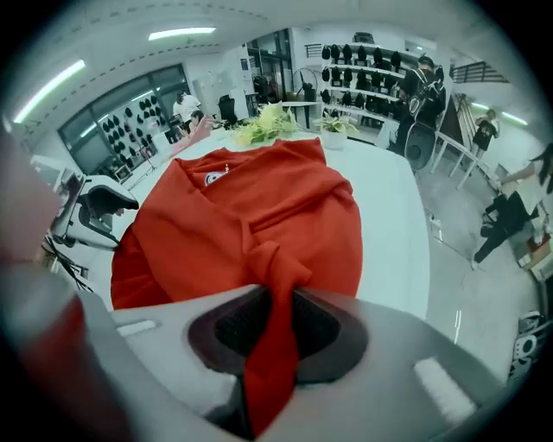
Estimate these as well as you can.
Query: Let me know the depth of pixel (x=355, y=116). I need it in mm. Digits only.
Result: 2523
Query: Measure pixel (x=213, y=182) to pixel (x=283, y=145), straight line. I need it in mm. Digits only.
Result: 138
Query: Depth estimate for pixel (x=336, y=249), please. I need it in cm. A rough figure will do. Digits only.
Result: 12
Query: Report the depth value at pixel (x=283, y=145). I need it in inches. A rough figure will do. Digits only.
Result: 8
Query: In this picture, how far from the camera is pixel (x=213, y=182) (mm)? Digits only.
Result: 213
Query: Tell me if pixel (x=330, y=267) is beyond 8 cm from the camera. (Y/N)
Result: Y.
